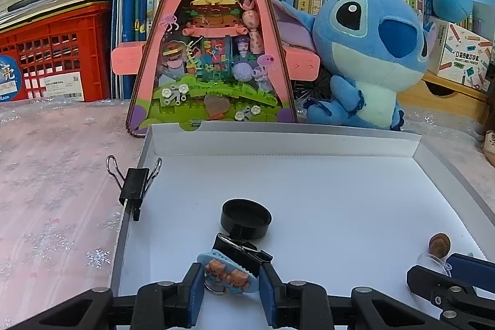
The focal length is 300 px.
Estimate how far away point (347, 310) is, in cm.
9.1
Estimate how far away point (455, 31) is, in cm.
31.8
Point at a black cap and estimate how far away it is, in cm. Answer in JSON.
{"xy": [246, 219], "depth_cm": 19.8}
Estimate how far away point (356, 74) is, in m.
0.282
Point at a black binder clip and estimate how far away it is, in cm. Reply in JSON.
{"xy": [134, 186], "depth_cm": 18.9}
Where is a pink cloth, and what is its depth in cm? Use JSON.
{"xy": [18, 212], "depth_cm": 20.4}
